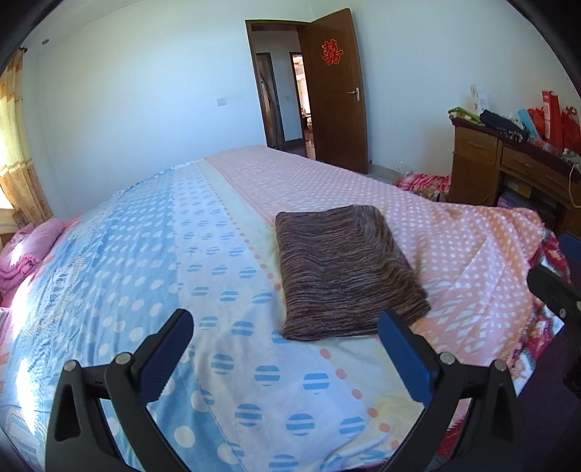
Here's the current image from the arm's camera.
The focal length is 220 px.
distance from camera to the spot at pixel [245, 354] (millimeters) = 252
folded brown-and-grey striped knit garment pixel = [341, 269]
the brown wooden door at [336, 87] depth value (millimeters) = 2019
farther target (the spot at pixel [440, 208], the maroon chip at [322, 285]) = Maroon chip not found
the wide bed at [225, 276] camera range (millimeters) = 375
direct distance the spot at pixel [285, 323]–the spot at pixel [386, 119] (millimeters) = 2304
